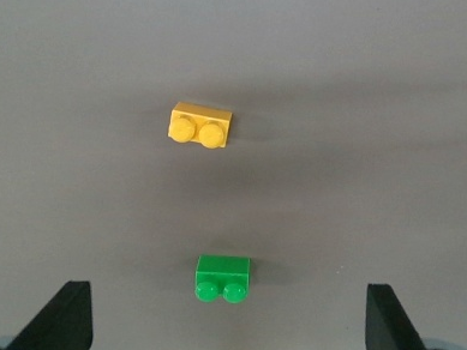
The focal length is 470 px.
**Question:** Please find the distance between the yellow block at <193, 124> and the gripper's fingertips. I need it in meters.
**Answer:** It measures 0.340 meters.

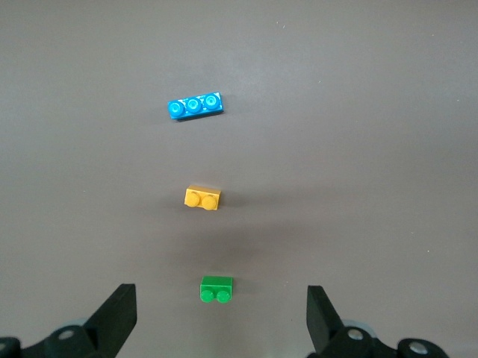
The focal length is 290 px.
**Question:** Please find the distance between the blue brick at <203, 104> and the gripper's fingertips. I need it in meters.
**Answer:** It measures 0.401 meters.

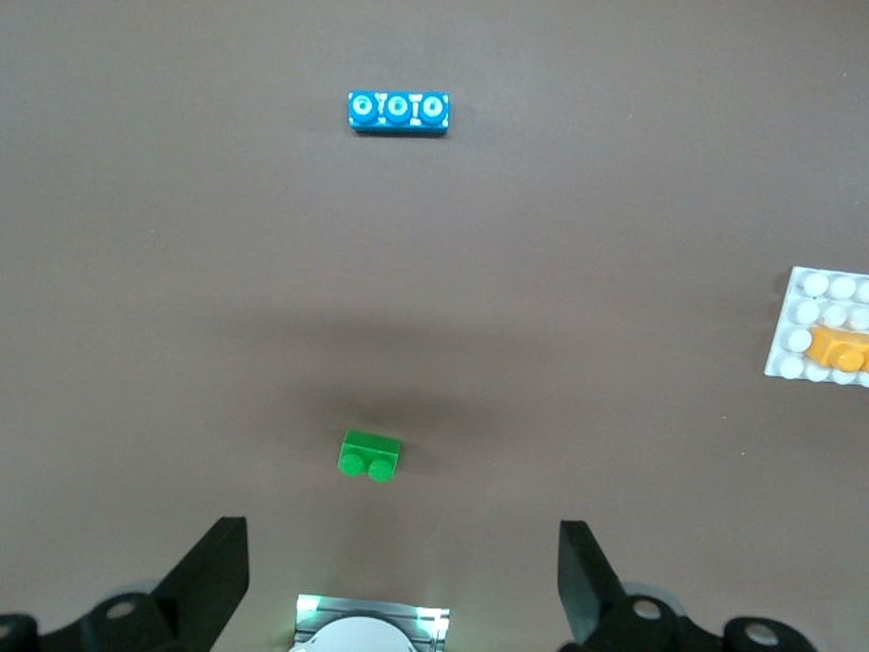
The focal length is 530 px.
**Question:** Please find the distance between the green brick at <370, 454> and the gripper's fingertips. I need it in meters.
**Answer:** It measures 0.430 meters.

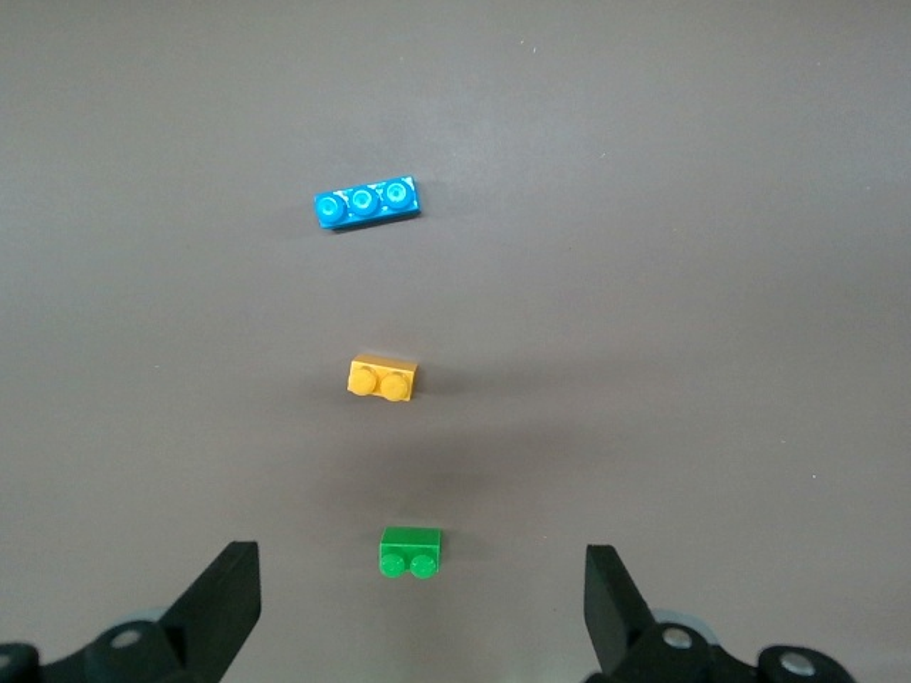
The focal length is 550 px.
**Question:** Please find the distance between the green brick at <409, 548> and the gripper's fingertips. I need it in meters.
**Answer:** It measures 0.445 meters.

